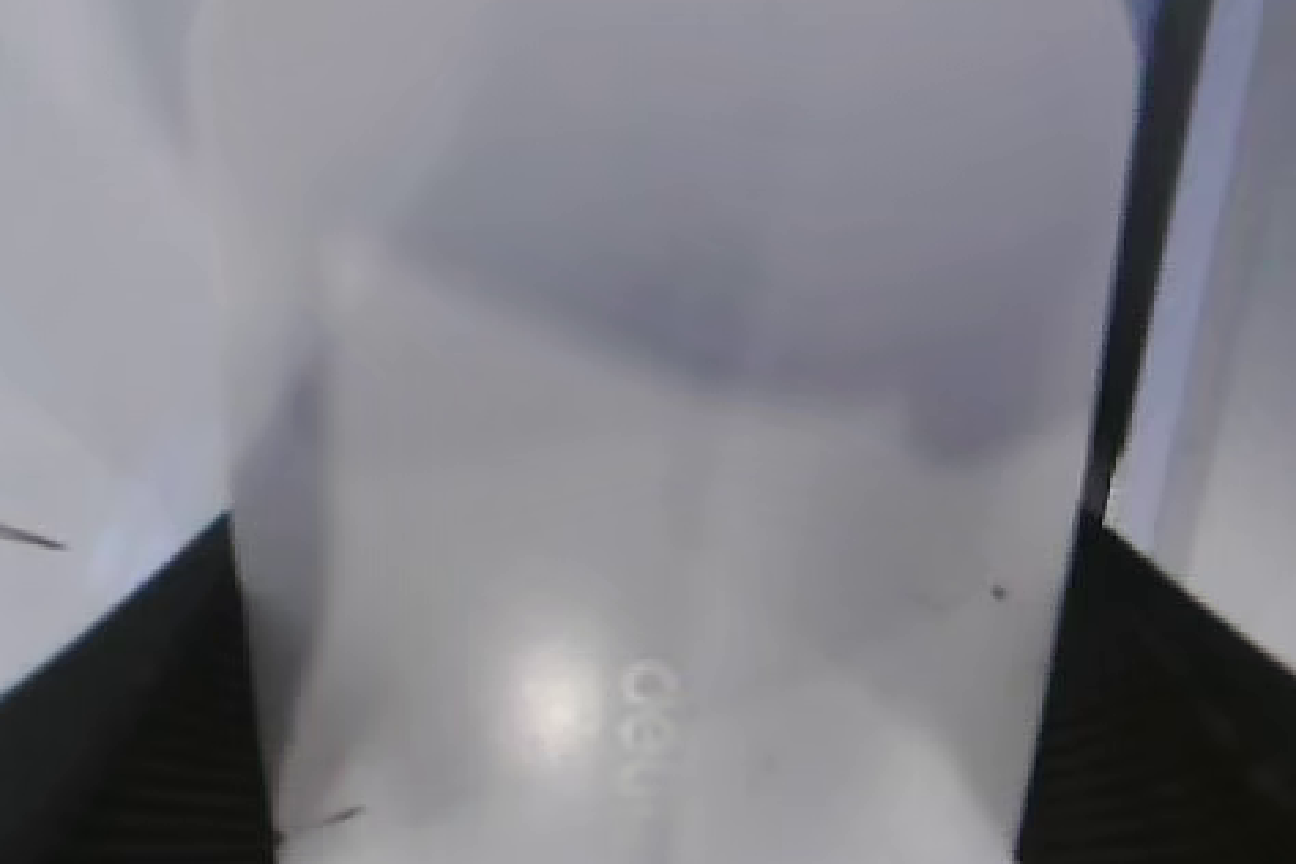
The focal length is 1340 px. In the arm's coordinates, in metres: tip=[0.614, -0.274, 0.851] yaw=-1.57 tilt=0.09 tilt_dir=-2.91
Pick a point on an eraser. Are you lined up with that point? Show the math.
Eraser: at (668, 430)
Going straight down, the gripper lands at: (644, 579)
Offset right in the picture ≈ 0.000 m
Offset up in the picture ≈ 0.026 m
Picture right, in the arm's axes = (cos(yaw), sin(yaw)) = (cos(-1.57), sin(-1.57)) = (0.001, -1.000)
Picture up, in the arm's axes = (-sin(yaw), cos(yaw)) = (1.000, 0.001)
Move = offset right × picture right + offset up × picture up = 0.000 × (0.001, -1.000) + 0.026 × (1.000, 0.001) = (0.026, 0.000) m
Goal = tip + move = (0.614, -0.274) + (0.026, 0.000) = (0.640, -0.274) m
Distance to move = √(0.026² + 0.000²) = 0.026 m
Lined up (within 0.02 m)? 0.026 ≥ 0.02, so no
